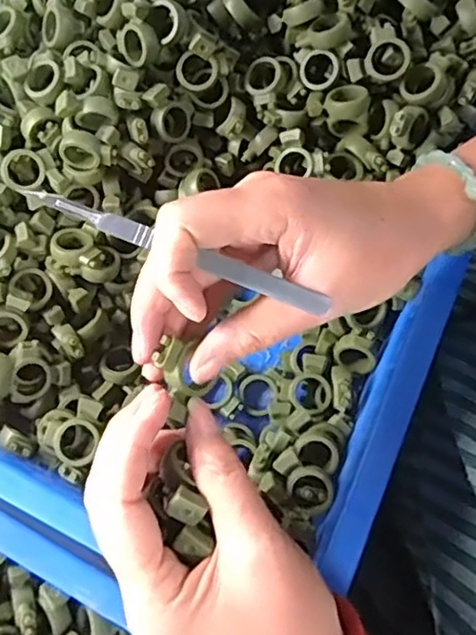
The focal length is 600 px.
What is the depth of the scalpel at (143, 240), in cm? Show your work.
Opposite edges: (23, 191), (330, 308)
Real span ≈ 14.1 cm
Span in the image = √((330 − 23)² + (308 − 191)²) = 329 px
Distance from the camera = focal length × real span ÷ span in the image = 600 × 14.1 ÷ 329 = 25.7 cm
